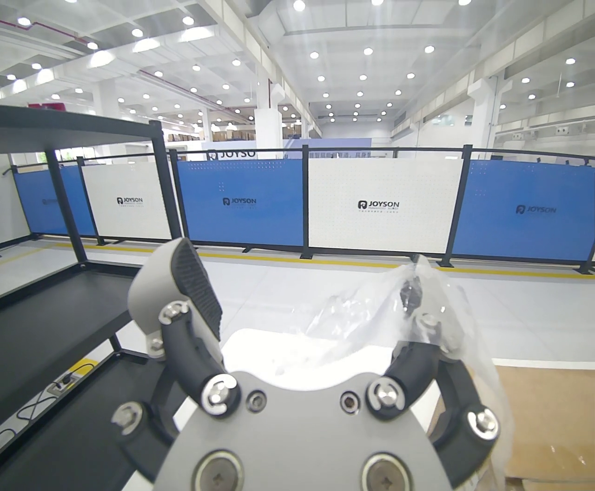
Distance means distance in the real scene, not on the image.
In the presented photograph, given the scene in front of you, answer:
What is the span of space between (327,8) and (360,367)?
5173mm

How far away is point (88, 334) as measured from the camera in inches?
13.58

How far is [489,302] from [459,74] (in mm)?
5565

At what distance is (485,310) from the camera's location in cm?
157.0

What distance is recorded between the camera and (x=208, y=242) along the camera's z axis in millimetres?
2605

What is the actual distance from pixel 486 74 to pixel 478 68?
0.293 meters

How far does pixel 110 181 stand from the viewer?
2.396m

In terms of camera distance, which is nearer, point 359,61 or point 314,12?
point 314,12

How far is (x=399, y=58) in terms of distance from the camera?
4555mm

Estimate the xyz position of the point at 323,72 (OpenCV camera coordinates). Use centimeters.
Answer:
(48.7, -416.0, 517.3)

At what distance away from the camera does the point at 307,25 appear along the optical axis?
12.682 feet

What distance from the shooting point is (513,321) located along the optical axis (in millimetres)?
1440

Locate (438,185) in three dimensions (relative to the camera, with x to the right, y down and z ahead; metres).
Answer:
(1.256, -0.562, 2.032)

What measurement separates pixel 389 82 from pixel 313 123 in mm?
2041

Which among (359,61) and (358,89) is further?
(358,89)

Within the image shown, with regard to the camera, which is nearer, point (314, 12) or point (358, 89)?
point (314, 12)

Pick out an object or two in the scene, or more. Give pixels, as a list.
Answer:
- box [549,418]

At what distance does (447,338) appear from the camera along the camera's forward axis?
0.259ft
